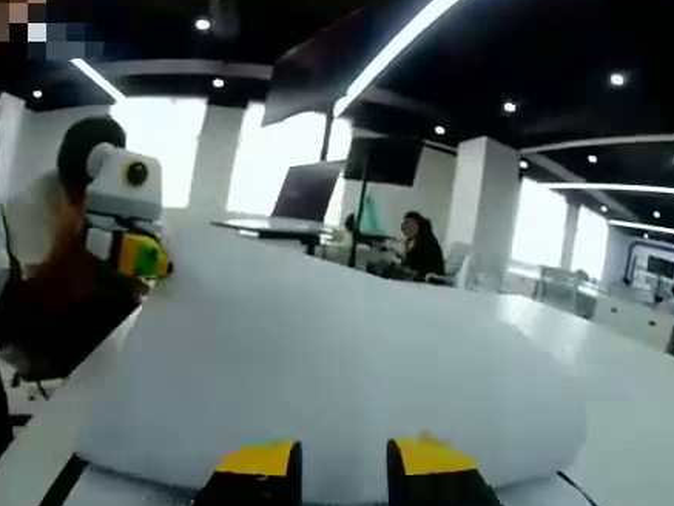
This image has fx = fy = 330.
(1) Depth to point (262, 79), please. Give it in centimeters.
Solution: 392 cm
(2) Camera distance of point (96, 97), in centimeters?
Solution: 368 cm
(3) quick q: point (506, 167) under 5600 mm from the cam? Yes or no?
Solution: Yes
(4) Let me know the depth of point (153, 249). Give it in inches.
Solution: 7 in
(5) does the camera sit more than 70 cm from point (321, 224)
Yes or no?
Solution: Yes
